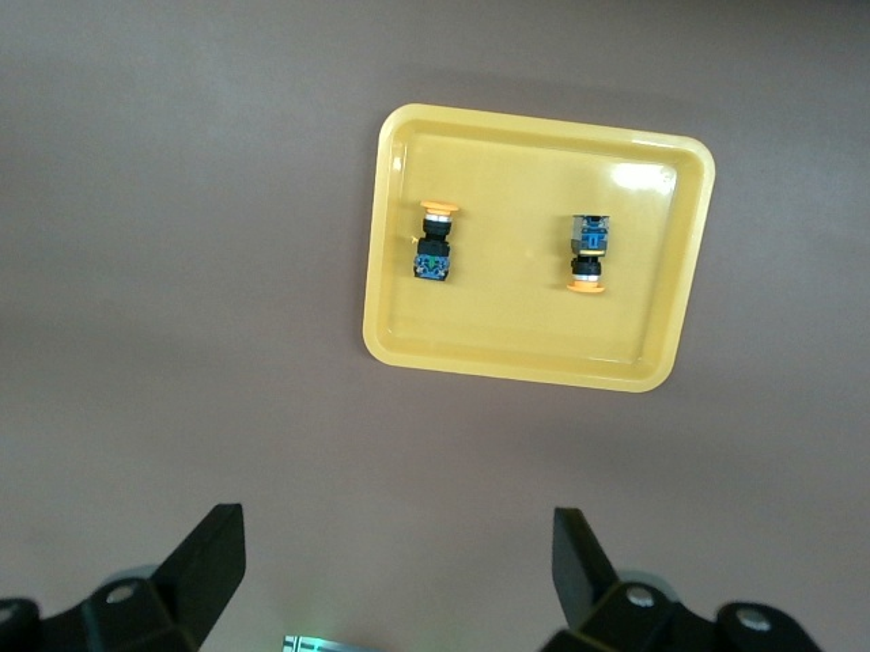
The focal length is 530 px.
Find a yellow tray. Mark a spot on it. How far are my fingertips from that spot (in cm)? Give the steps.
Where the fingertips would meet: pixel (403, 519), depth ≈ 16.4 cm
Yellow tray: pixel (530, 364), depth ≈ 57.2 cm
Ahead = object depth − fingertip depth = 57.2 − 16.4 = 40.8 cm
Right of the fingertips ≈ 11.1 cm
Down from the fingertips ≈ -2.0 cm
Distance = √(ahead² + right² + down²) = √(40.8² + 11.1² + (-2.0)²) = 42.3 cm
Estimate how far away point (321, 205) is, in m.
0.55
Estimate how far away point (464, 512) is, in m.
0.63
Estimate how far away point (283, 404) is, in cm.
60.1
